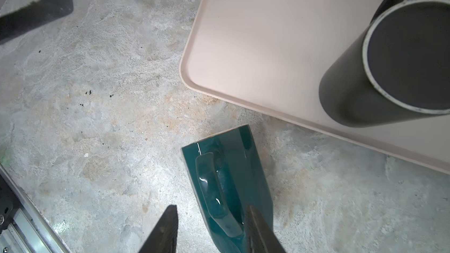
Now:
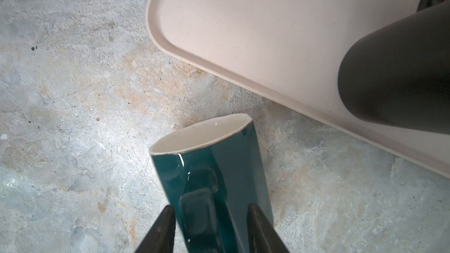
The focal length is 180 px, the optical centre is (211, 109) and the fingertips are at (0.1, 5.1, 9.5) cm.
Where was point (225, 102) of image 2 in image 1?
[234, 120]
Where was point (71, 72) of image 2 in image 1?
[132, 108]
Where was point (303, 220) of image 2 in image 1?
[311, 219]
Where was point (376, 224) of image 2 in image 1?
[384, 223]
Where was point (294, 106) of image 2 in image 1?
[287, 118]
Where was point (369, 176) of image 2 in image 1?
[365, 176]
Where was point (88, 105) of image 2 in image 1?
[140, 130]
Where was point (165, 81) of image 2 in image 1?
[191, 109]
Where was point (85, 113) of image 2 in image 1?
[138, 135]
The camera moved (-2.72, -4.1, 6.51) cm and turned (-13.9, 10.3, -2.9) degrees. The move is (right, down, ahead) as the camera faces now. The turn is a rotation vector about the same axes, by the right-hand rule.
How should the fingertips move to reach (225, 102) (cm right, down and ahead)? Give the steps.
Match in image 1: (234, 120)
Lens distortion: small
Without the rotation = (234, 120) rotated by (13.9, -10.3, 2.9) degrees = (202, 76)
Disparity in y = 76 - 102 = -26 px
Pixels from centre = 76 - 109 = -33 px
Depth = (focal length × move down - pixels from centre × move ahead) / disparity = (180 × (-4.1) - (-33) × 6.51) / (-26) = (-738 - (-214.83)) / (-26) = -523.17 / (-26) = 20.1 cm
Right of the camera = (x - centre x) × depth / focal length = (225 - 211) × 20.1 / 180 = 1.6 cm
Down from the camera = (y - centre y) × depth / focal length = (102 - 109) × 20.1 / 180 = -0.8 cm
Offset = (right, down, depth) - fingertips = (1.6, -0.8, 20.1) - (0.1, 5.1, 9.5) = (1.5, -5.9, 10.6) cm
Is that point where the fingertips would close? no
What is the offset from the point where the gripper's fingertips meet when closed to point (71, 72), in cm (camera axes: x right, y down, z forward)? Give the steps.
Match in image 1: (132, 108)
Lens distortion: small, but non-square pixels can throw off triangulation
Depth by eye ≈ 20.4 cm
Right of the camera ≈ -15.8 cm
Down from the camera ≈ -4.0 cm
Offset = (right, down, depth) - fingertips = (-15.8, -4.0, 20.4) - (0.1, 5.1, 9.5) = (-15.9, -9.1, 10.9) cm
Is that point where the fingertips would close? no
